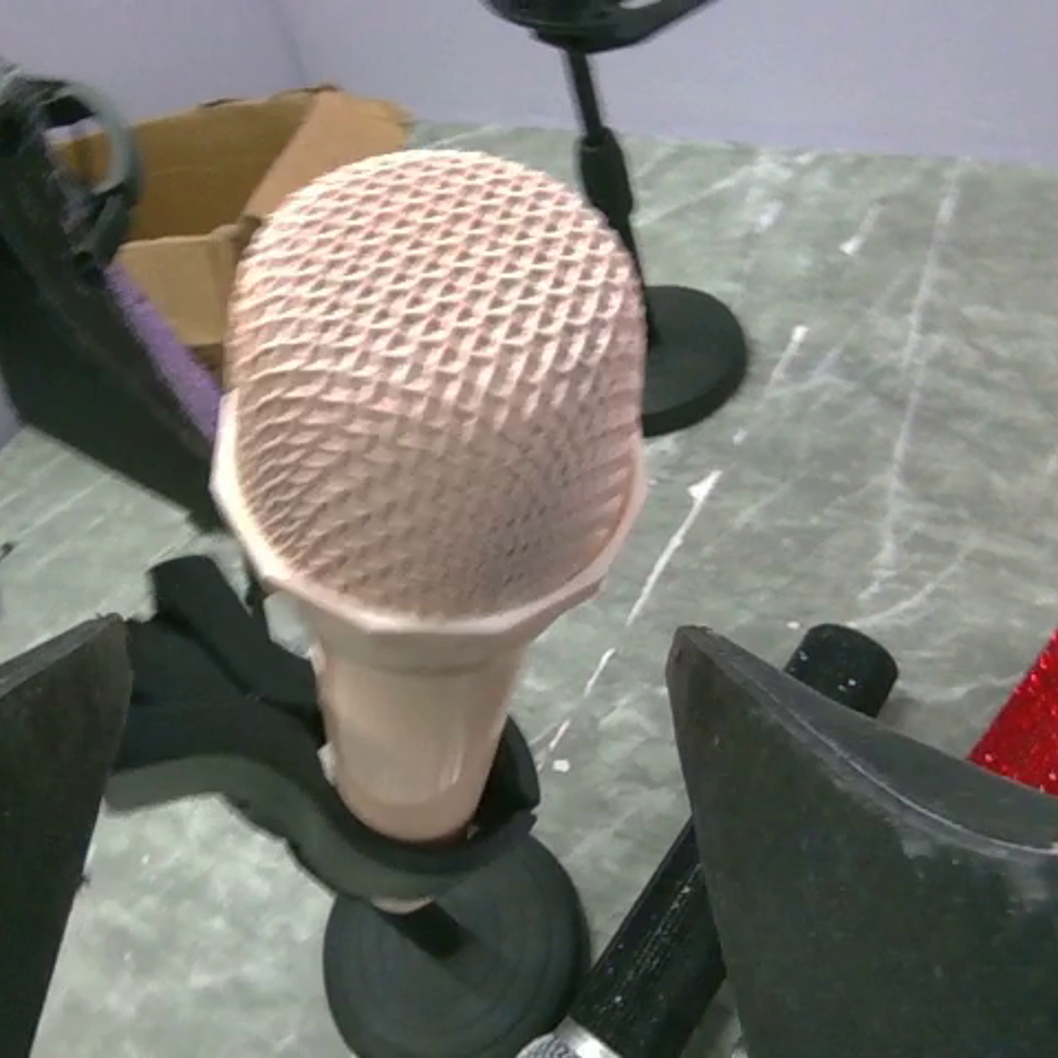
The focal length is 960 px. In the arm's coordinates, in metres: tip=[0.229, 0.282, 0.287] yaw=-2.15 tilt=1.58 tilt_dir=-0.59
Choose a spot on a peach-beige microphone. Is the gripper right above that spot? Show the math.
Peach-beige microphone: pixel (430, 483)
Where the gripper would land: (660, 1019)
Offset right in the picture: about 0.024 m (measured parallel to the ground, though from here the point appears left of the landing spot)
Offset up in the picture: about -0.017 m (measured parallel to the ground, though from here the point appears above the landing spot)
Picture right, in the arm's axes = (cos(yaw), sin(yaw)) = (cos(-2.15), sin(-2.15)) = (-0.547, -0.837)
Picture up, in the arm's axes = (-sin(yaw), cos(yaw)) = (0.837, -0.547)
Move = offset right * picture right + offset up * picture up = 0.024 * (-0.547, -0.837) + (-0.017) * (0.837, -0.547) = (-0.027, -0.011) m
Target = tip + move = (0.229, 0.282) + (-0.027, -0.011) = (0.202, 0.271) m
Distance to move = sqrt((-0.027)^2 + (-0.011)^2) = 0.029 m
Lined up (within 0.02 m)? 0.029 >= 0.02, so no
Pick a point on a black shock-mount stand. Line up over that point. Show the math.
Black shock-mount stand: pixel (697, 336)
Where the gripper would land: (660, 1019)
Offset right in the picture: about 0.072 m
Offset up in the picture: about 0.346 m
Picture right, in the arm's axes = (cos(yaw), sin(yaw)) = (cos(-2.15), sin(-2.15)) = (-0.547, -0.837)
Picture up, in the arm's axes = (-sin(yaw), cos(yaw)) = (0.837, -0.547)
Move = offset right * picture right + offset up * picture up = 0.072 * (-0.547, -0.837) + 0.346 * (0.837, -0.547) = (0.250, -0.250) m
Target = tip + move = (0.229, 0.282) + (0.250, -0.250) = (0.479, 0.032) m
Distance to move = sqrt(0.250^2 + (-0.250)^2) = 0.354 m
Already lined up (within 0.02 m)? 0.354 >= 0.02, so no
